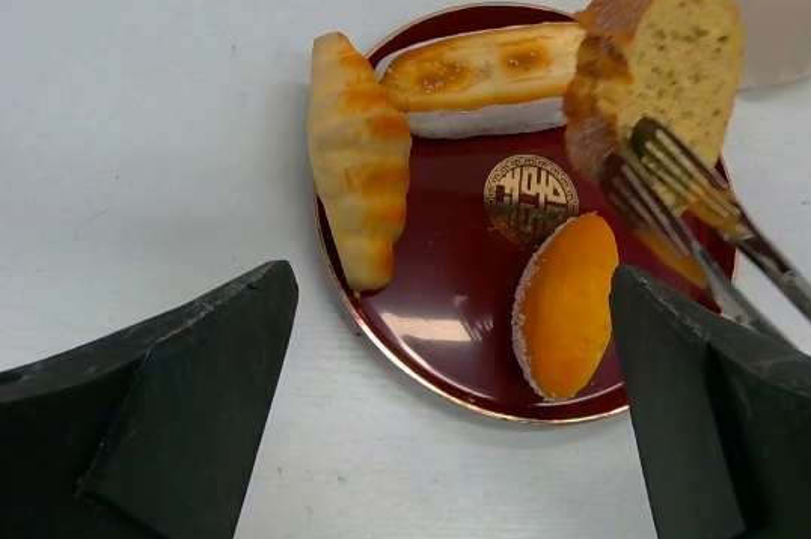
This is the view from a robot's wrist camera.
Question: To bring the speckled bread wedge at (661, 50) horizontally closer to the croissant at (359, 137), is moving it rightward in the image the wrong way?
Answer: yes

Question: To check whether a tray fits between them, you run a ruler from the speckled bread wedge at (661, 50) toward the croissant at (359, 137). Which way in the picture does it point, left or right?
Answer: left

